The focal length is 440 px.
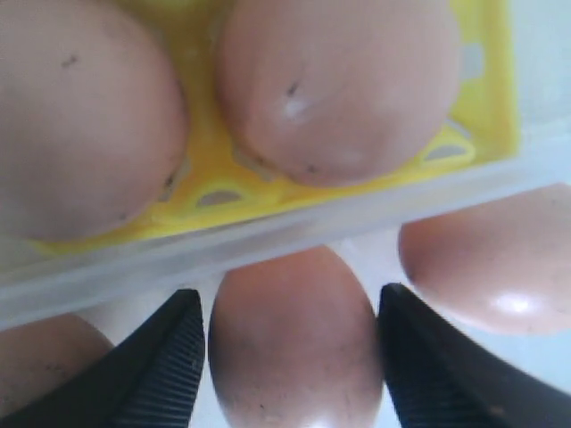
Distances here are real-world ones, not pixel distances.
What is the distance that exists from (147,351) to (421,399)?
0.055m

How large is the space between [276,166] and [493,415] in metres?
0.050

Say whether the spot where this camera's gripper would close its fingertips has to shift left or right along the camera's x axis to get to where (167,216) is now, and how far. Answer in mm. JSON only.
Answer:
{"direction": "left", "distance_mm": 25}

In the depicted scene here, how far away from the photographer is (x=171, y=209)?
8.8cm

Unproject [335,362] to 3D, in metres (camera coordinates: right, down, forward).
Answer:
(0.011, 0.035, 0.094)

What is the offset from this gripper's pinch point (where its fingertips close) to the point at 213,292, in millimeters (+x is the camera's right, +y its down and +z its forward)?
(-23, -5, 12)

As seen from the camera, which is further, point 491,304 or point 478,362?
point 491,304

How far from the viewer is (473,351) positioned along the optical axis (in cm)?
8.2

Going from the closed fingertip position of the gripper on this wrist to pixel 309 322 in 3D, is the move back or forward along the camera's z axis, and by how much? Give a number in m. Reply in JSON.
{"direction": "back", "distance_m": 0.025}

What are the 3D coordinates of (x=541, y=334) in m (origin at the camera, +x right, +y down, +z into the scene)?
(0.063, 0.034, 0.109)

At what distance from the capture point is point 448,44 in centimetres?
7.2

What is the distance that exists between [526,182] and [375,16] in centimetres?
10.7

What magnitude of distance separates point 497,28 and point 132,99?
0.088 meters

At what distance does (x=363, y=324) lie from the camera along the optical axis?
0.101 m

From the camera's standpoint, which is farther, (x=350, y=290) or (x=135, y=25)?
(x=350, y=290)

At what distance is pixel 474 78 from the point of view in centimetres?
10.9

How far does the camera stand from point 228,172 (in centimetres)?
8.8

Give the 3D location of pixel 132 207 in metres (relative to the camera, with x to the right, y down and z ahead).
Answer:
(-0.025, 0.002, 0.072)

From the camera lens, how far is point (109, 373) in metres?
0.078

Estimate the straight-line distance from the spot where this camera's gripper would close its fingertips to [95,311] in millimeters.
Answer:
56

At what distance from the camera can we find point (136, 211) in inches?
2.92

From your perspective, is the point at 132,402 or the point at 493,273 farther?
the point at 493,273

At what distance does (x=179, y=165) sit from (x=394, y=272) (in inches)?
3.28

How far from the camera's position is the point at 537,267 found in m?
0.102

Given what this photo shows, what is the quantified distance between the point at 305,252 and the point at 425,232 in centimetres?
2.9
